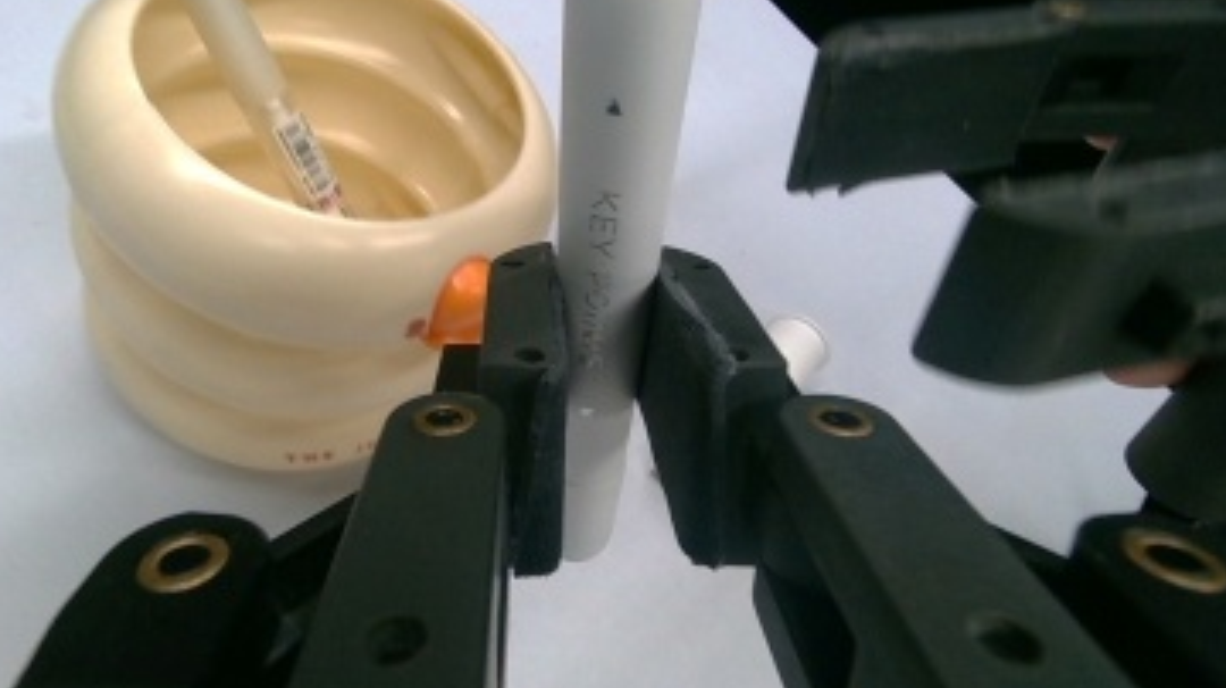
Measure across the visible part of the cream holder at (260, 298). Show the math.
Actual size ≈ 8.2 cm
Edges: (70, 38), (432, 311)
Size in pixels = sqrt((432 - 70)^2 + (311 - 38)^2) = 453 px
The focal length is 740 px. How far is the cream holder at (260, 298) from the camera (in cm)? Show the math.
Depth = focal length * actual size / size in pixels = 740 * 8.2 / 453 = 13.4 cm
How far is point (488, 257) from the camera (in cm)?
14.5
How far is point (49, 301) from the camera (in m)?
0.199
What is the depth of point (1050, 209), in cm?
7.4
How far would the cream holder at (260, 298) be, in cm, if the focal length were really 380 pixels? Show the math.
Depth = focal length * actual size / size in pixels = 380 * 8.2 / 453 = 6.9 cm
